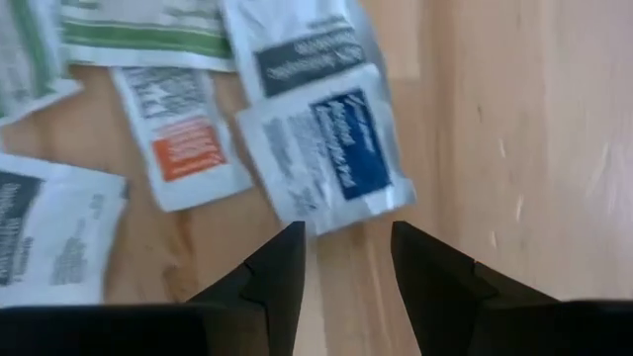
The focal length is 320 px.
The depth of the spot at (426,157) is 115 millimetres.
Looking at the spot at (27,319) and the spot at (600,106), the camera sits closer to the spot at (27,319).
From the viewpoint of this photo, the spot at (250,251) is 117 millimetres away.
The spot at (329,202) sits 115 millimetres from the camera.
